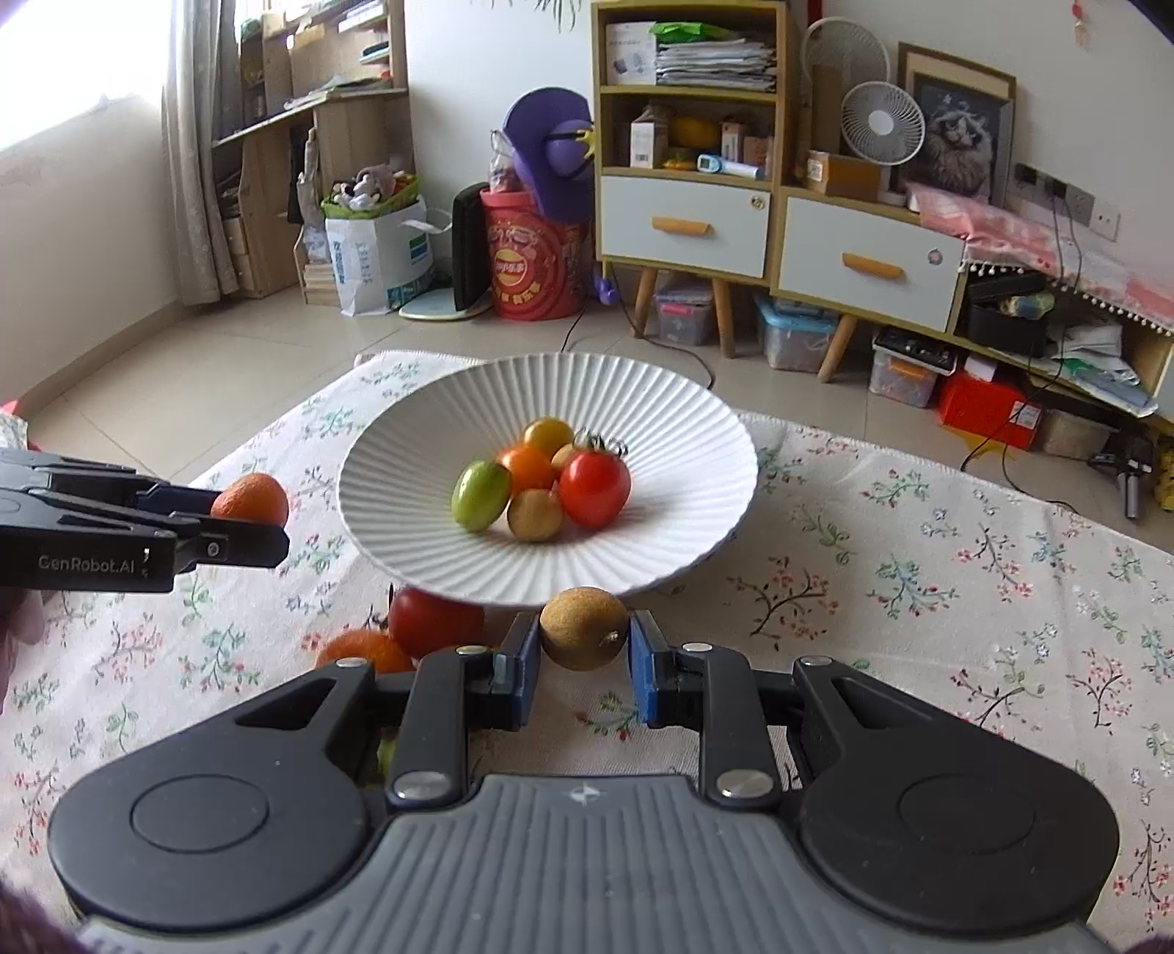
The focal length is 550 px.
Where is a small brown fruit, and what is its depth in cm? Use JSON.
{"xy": [585, 628], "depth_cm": 13.1}
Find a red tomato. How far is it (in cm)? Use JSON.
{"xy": [595, 489], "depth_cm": 24.9}
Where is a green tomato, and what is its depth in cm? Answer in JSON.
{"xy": [481, 494], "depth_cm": 24.6}
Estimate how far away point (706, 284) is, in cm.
111.0
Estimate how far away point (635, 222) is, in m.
1.015
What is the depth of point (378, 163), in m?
1.429
